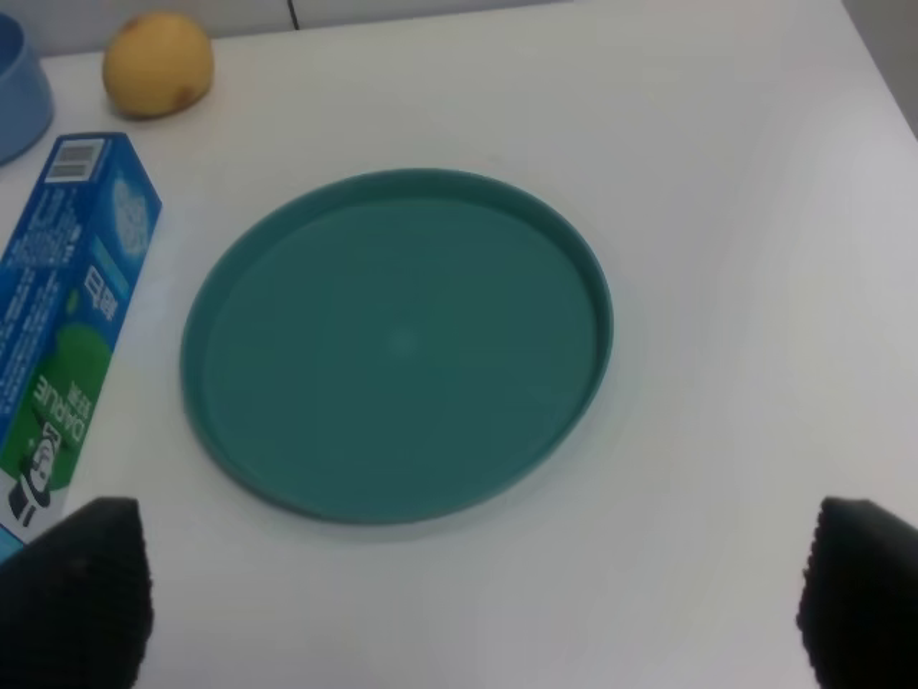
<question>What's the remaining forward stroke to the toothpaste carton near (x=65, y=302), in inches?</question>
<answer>12.4 in forward.</answer>
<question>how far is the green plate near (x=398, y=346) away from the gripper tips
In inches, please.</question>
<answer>About 13.7 in from the green plate.</answer>
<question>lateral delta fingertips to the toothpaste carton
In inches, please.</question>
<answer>About 7.8 in to the left, I think.</answer>
